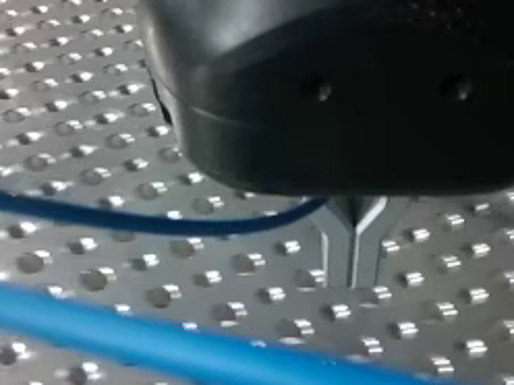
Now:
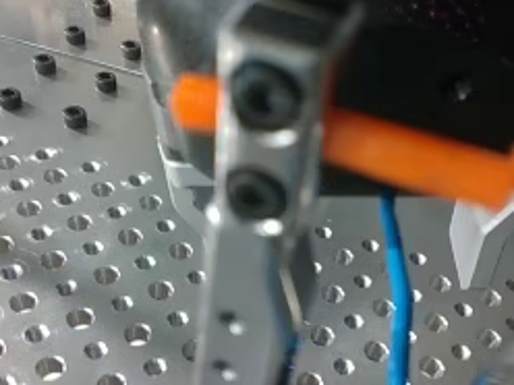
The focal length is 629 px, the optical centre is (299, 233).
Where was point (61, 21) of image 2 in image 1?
out of view
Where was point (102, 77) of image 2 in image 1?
out of view
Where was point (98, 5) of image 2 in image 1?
out of view
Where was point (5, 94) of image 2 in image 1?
out of view
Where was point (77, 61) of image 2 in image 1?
out of view
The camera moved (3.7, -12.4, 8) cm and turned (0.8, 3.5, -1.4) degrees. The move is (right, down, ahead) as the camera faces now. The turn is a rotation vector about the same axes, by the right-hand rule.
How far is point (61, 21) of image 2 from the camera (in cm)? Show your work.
In image 1: out of view, so can't triangulate
Depth ≈ 33.1 cm
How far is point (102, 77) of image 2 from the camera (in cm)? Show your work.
In image 1: out of view, so can't triangulate
Depth ≈ 29.9 cm
